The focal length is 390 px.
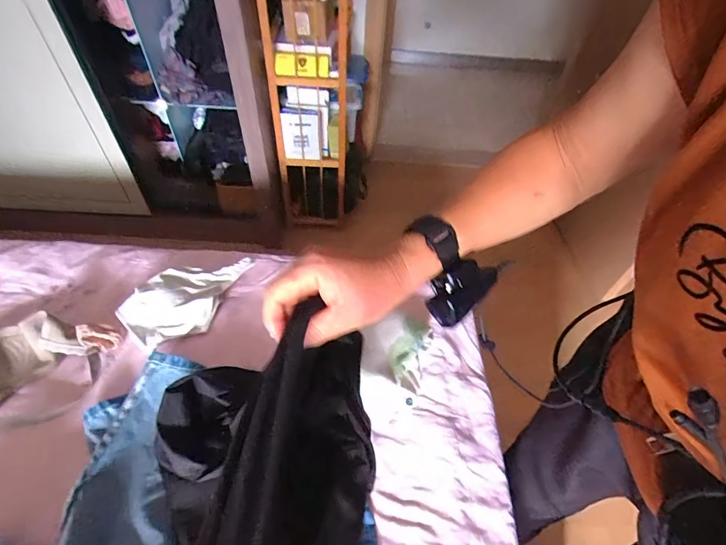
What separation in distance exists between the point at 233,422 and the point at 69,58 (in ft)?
3.394

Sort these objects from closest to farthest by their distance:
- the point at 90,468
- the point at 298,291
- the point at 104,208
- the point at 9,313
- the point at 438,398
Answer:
the point at 298,291
the point at 90,468
the point at 438,398
the point at 9,313
the point at 104,208

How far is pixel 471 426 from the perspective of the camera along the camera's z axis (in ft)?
2.157

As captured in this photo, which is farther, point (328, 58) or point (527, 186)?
point (328, 58)

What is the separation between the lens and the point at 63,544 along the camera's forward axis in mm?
451

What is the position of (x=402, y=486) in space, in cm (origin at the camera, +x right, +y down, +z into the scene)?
(5.8, 31.0, 56.6)

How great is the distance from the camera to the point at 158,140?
1.478m

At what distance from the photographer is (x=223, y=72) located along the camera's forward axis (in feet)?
4.355

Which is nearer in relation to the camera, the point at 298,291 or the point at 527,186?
the point at 298,291

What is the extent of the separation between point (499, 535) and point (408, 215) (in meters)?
1.454

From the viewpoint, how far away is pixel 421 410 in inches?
25.11

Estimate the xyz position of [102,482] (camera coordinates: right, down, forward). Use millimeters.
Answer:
(-342, 276, 514)

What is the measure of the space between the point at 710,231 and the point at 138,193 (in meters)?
1.534

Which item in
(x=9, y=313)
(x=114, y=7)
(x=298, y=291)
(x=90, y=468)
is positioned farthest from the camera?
(x=114, y=7)

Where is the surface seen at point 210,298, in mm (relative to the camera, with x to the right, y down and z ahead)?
(-276, 46, 706)

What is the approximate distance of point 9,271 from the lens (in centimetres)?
78.8

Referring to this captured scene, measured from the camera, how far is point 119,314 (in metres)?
0.701

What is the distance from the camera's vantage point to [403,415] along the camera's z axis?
627 mm

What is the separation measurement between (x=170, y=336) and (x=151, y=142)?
109.5cm

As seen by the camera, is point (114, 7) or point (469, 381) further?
point (114, 7)

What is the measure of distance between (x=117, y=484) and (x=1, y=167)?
4.634 ft

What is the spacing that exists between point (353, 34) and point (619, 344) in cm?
142.2

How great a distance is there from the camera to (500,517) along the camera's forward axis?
580 millimetres
